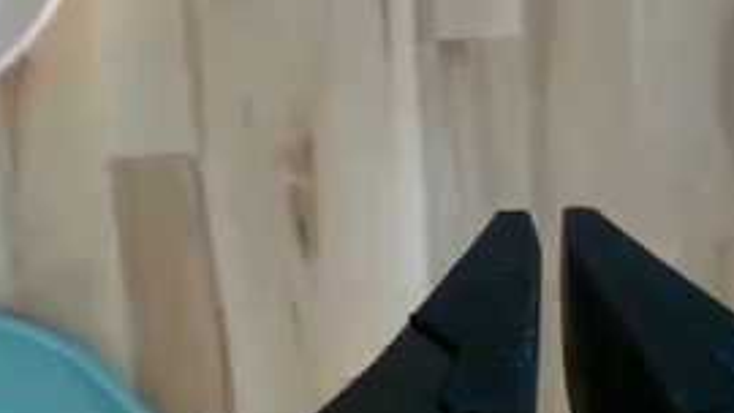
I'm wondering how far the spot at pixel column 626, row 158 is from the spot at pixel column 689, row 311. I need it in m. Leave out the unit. 0.289
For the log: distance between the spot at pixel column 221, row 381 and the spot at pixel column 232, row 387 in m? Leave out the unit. 0.005
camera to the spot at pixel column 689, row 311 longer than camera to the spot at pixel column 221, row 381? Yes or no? No
